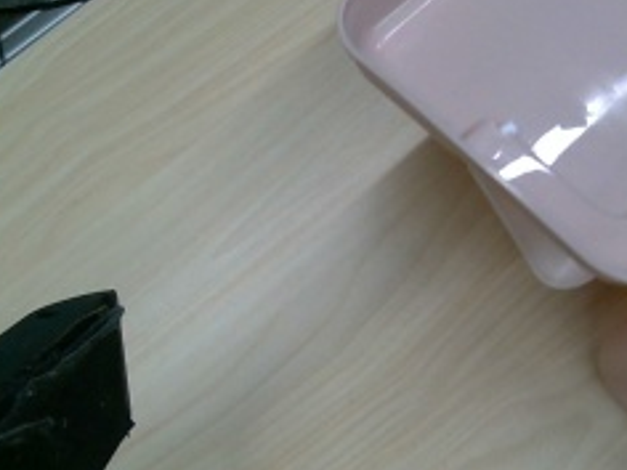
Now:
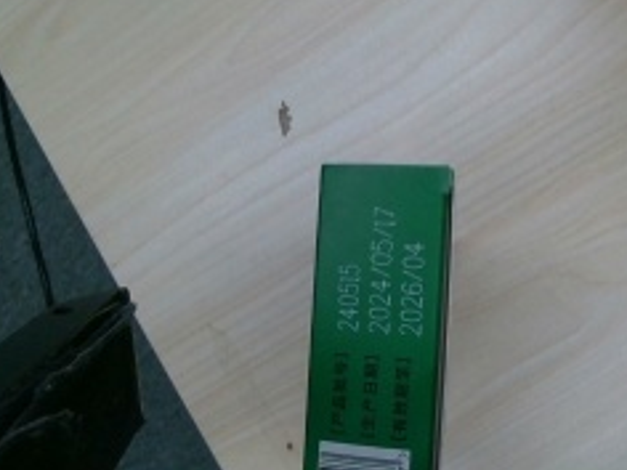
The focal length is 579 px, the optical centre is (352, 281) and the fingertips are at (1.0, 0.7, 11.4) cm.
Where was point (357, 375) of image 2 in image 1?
out of view
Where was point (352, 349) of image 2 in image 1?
out of view
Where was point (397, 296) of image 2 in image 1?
out of view
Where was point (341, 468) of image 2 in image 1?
out of view
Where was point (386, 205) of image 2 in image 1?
out of view
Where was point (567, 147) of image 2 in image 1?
[367, 434]
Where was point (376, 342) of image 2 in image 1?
out of view
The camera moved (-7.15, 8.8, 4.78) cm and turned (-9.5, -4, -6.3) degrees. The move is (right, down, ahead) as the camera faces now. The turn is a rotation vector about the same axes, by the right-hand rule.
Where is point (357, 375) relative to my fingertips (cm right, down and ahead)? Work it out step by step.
In image 1: out of view, so can't triangulate
Depth by eye ≈ 12.0 cm
Right of the camera = (x - centre x) · depth / focal length = (357 - 352) · 12.0 / 579 = 0.1 cm
Down from the camera = (y - centre y) · depth / focal length = (375 - 281) · 12.0 / 579 = 1.9 cm
Offset = (right, down, depth) - fingertips = (0.1, 1.9, 12.0) - (1.0, 0.7, 11.4) = (-0.9, 1.2, 0.6) cm
Between the fingers? maybe
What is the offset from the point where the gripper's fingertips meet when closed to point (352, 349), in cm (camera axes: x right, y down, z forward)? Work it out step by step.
In image 1: out of view, so can't triangulate
Depth by eye ≈ 12.0 cm
Right of the camera = (x - centre x) · depth / focal length = (352 - 352) · 12.0 / 579 = 0.0 cm
Down from the camera = (y - centre y) · depth / focal length = (349 - 281) · 12.0 / 579 = 1.4 cm
Offset = (right, down, depth) - fingertips = (0.0, 1.4, 12.0) - (1.0, 0.7, 11.4) = (-1.0, 0.7, 0.6) cm
Between the fingers? yes
